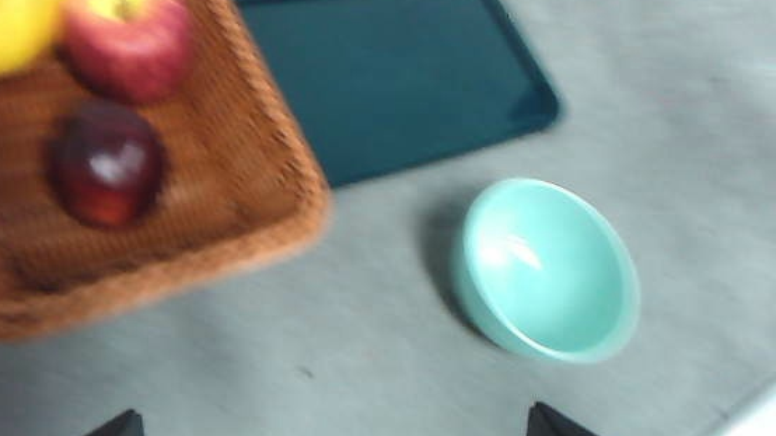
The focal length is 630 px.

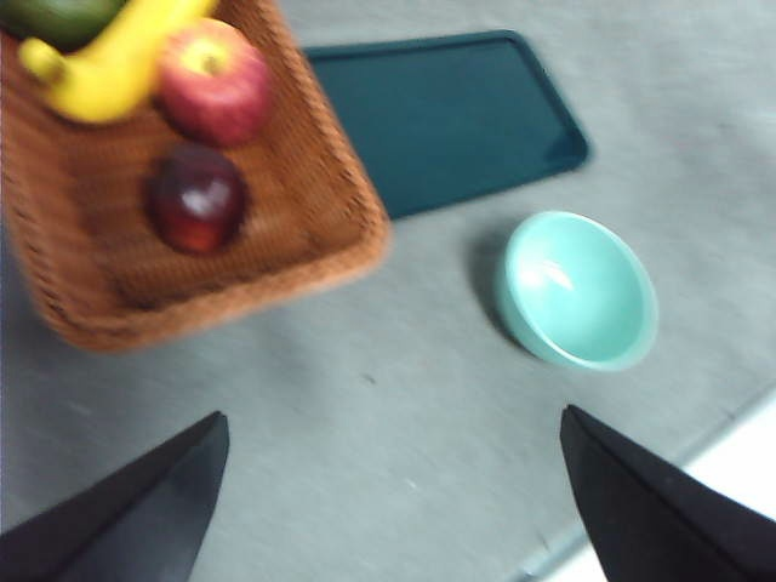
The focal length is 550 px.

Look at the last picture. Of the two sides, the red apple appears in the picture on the left.
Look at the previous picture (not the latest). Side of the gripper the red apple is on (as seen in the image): left
